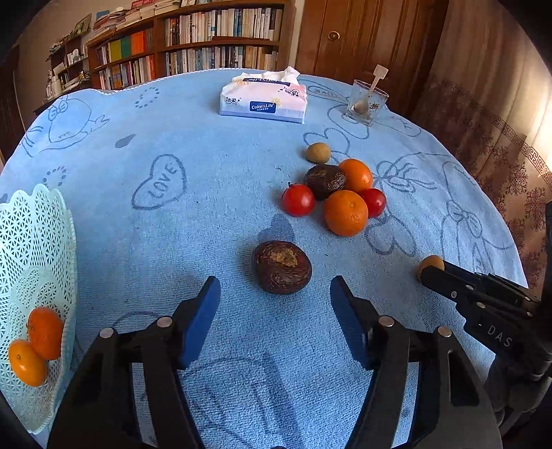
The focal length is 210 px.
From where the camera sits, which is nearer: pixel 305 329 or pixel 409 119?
pixel 305 329

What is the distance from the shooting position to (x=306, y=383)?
0.104m

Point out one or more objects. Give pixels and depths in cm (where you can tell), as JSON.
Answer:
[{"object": "spoon", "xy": [365, 103], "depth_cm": 31.4}, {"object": "pale green lattice basket", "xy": [38, 241]}, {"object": "dark wrinkled round fruit", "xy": [281, 267], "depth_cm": 13.0}, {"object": "curtain", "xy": [500, 138]}, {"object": "wooden door", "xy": [345, 34]}, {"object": "blue tablecloth", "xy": [207, 214], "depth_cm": 17.5}]

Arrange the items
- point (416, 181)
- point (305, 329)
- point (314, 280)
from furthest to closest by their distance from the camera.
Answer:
point (416, 181)
point (314, 280)
point (305, 329)

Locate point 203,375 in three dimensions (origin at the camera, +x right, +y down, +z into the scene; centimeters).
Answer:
(-4.2, 9.1, 10.0)

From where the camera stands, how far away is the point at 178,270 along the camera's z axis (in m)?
0.141

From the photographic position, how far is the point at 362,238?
0.179 meters

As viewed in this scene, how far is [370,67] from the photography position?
0.943m

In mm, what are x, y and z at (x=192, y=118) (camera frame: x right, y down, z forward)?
(-121, -160, 271)

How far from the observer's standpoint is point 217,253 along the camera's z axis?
154 mm

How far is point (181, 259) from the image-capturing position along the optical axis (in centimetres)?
14.6

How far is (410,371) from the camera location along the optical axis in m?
0.105

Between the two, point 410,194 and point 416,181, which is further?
point 416,181

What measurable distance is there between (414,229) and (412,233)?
0.010 m

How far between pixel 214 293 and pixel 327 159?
192 millimetres

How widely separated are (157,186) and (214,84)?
29.4 cm

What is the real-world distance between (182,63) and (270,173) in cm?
137.6

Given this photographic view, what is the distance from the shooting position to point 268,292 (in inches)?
5.15
